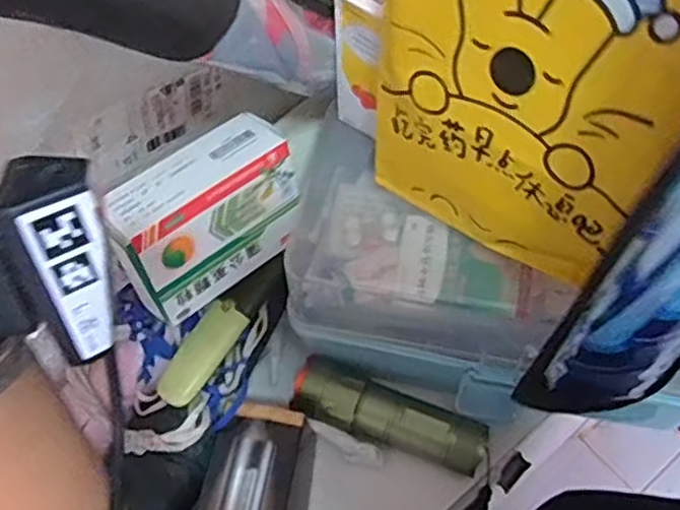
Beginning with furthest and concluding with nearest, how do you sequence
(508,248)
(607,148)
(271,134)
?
(271,134), (508,248), (607,148)

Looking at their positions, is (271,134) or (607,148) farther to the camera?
(271,134)

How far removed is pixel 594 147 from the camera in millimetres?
354

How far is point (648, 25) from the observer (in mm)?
303

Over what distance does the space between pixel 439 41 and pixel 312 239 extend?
23.2cm

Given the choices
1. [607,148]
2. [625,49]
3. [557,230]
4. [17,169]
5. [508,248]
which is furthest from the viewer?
[508,248]

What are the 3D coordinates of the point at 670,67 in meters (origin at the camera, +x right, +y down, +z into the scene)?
(0.145, -0.082, 0.307)

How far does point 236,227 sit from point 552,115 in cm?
24.9

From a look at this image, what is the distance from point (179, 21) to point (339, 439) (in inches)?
14.08

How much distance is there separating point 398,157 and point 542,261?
0.116 m

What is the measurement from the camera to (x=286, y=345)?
61.2 cm

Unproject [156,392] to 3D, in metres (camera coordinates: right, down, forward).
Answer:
(-0.141, 0.106, 0.539)

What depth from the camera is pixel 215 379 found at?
21.61 inches

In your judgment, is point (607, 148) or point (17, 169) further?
point (607, 148)

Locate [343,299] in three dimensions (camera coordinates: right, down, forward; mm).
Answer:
(3, 32, 515)

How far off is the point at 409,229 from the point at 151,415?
24.4cm

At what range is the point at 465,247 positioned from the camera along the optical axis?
51.0 centimetres

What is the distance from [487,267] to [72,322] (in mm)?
332

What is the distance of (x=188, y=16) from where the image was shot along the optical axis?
337mm

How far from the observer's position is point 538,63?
1.146 ft

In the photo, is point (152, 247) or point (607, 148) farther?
point (152, 247)

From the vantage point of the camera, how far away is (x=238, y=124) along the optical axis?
525 millimetres

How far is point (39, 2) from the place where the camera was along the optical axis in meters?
0.282
